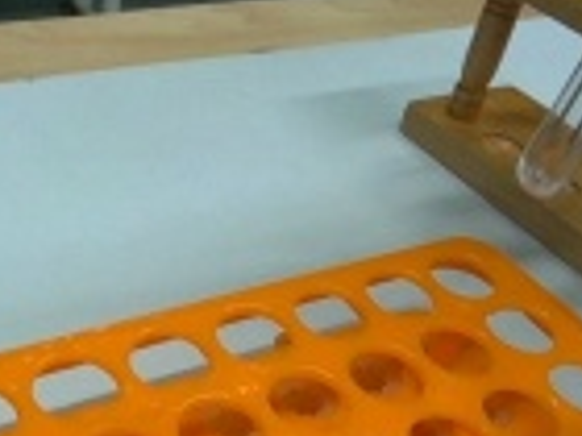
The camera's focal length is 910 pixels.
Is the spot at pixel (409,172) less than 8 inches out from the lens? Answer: no
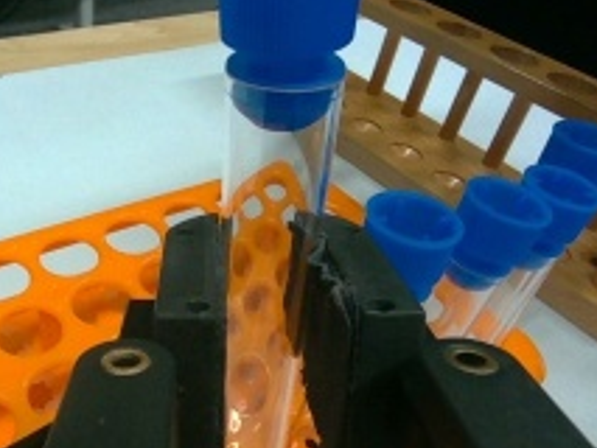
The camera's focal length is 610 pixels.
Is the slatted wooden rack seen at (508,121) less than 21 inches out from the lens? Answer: yes
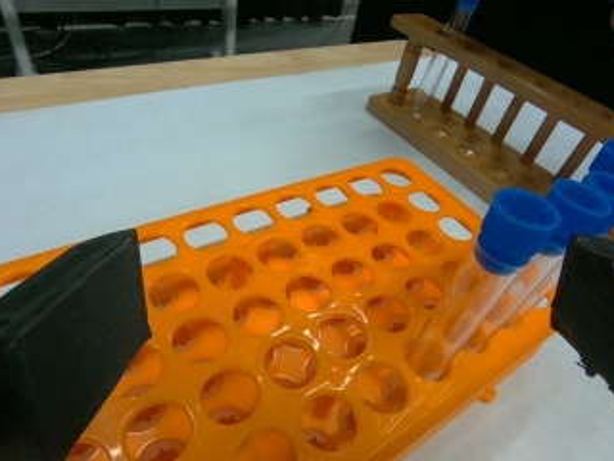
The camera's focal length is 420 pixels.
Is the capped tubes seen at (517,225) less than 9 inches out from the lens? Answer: yes
